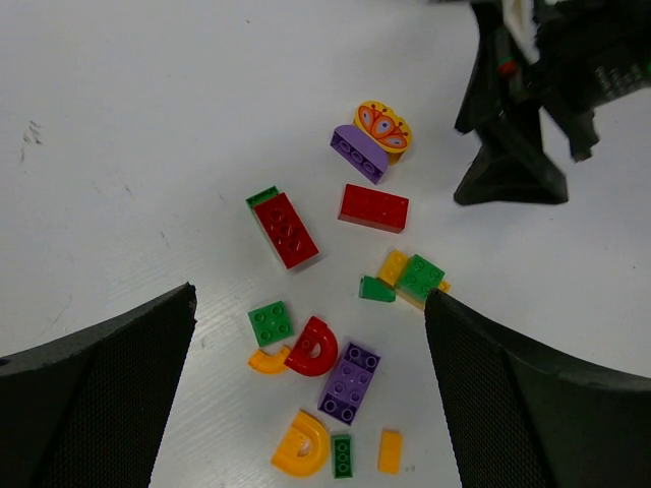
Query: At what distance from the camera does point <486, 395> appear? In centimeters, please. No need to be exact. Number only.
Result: 9
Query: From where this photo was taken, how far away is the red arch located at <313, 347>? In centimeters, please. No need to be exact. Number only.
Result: 35
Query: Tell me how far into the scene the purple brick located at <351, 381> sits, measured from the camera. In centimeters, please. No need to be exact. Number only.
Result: 34
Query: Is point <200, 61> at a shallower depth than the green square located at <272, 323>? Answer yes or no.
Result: No
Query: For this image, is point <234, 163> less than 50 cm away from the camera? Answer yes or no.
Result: Yes
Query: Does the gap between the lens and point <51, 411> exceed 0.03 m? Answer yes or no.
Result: Yes
